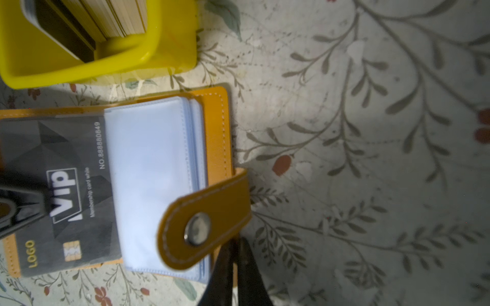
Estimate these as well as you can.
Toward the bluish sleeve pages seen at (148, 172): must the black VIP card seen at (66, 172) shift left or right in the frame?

right

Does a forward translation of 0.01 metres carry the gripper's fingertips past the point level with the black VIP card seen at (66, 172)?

nope

